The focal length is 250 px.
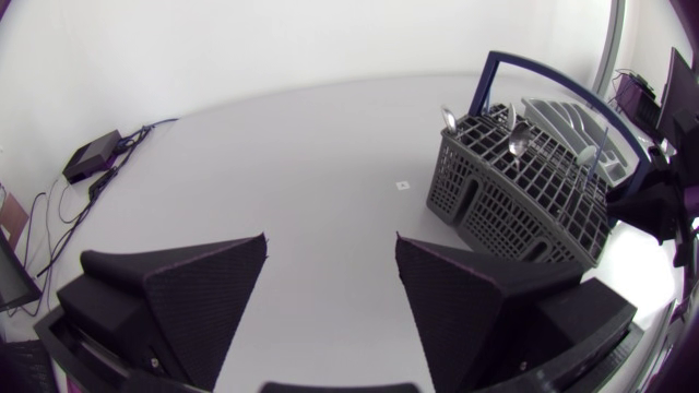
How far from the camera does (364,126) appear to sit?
0.466 metres

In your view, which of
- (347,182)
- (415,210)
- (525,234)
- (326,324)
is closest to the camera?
(525,234)

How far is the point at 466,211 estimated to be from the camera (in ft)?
0.878

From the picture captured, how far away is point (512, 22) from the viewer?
1.756ft

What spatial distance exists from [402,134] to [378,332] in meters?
0.335

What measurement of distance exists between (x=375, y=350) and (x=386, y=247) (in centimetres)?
12.4

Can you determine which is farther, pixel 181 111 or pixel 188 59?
pixel 181 111

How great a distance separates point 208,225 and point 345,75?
493 mm

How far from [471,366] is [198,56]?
2.207ft

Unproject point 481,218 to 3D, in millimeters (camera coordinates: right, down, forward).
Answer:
(159, 46, 243)

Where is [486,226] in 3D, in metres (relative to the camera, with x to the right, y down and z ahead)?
(0.163, 0.054, 0.236)

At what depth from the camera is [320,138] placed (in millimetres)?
446

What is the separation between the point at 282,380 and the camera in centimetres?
18.0

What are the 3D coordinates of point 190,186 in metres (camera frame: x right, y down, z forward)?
(-0.261, 0.014, 0.381)

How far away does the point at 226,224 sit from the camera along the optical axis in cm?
32.2

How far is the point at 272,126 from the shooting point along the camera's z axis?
48.8 centimetres

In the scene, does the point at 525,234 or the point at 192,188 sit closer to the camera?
the point at 525,234

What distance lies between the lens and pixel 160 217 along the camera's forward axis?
0.332 metres

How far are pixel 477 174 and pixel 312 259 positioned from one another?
0.678 ft

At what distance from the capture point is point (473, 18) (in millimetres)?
528

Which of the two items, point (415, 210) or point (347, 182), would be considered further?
point (347, 182)

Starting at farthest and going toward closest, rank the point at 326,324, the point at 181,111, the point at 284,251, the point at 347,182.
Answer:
1. the point at 181,111
2. the point at 347,182
3. the point at 284,251
4. the point at 326,324

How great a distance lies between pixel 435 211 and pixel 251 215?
25.2 cm
